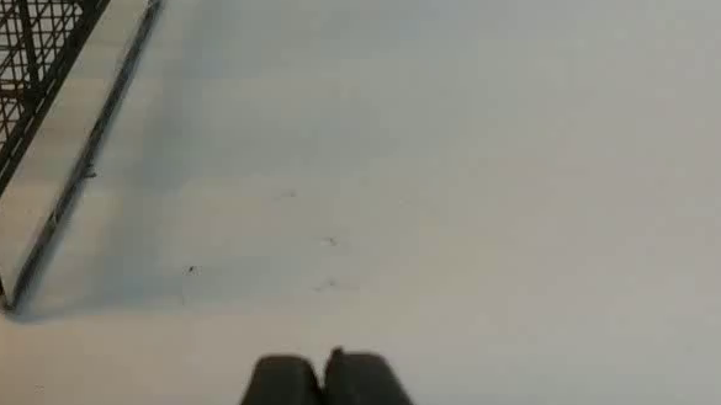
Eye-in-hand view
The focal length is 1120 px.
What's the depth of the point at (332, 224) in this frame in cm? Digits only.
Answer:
40.2
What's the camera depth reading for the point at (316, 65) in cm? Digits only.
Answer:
49.3
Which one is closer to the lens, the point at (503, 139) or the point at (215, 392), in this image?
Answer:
point at (215, 392)
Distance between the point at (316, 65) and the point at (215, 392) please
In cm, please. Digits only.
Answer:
19.7
